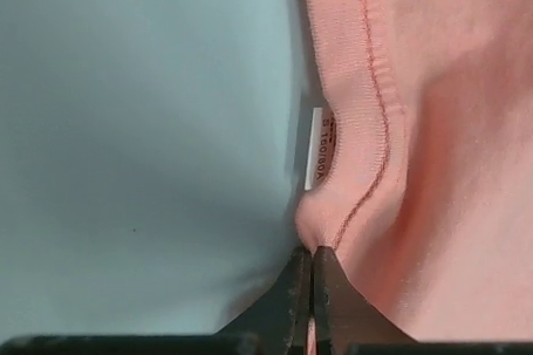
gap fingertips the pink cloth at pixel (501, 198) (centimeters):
7.5
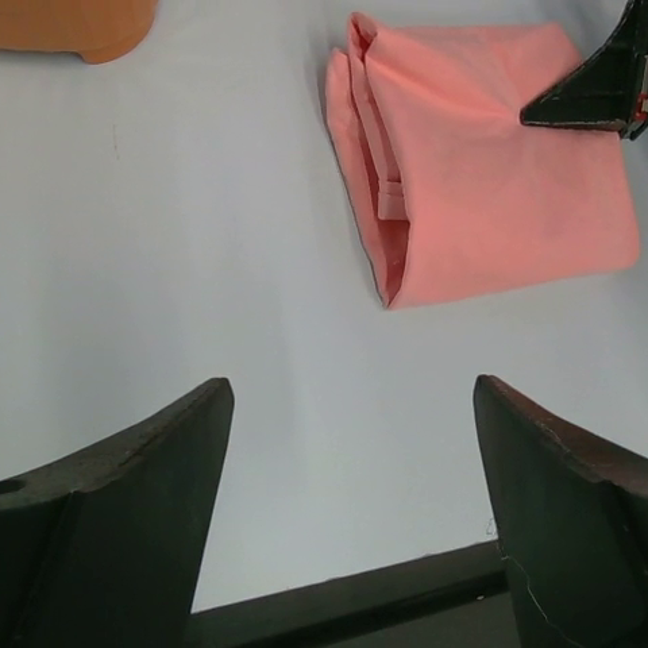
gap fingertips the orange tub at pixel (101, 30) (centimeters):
32.4
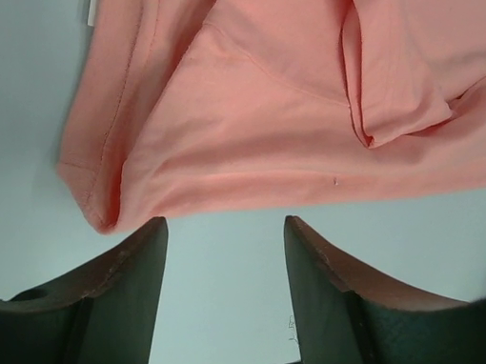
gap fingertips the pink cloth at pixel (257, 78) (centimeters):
9.9
